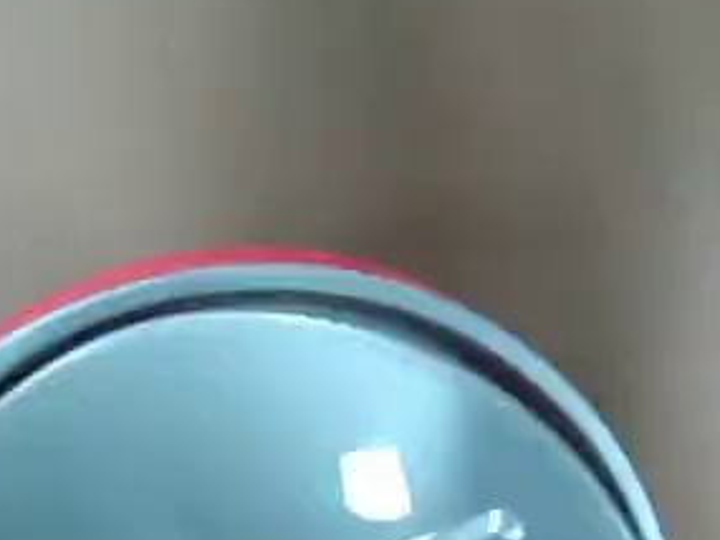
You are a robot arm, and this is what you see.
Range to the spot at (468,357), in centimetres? roughly 19.4 centimetres
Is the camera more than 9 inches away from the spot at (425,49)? yes
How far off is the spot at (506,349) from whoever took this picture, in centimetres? roughly 19.4 centimetres
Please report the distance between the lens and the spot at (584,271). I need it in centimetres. roughly 40.5 centimetres
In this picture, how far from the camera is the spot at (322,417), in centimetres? roughly 18.7 centimetres
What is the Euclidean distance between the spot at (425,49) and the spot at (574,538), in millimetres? roughly 261 millimetres
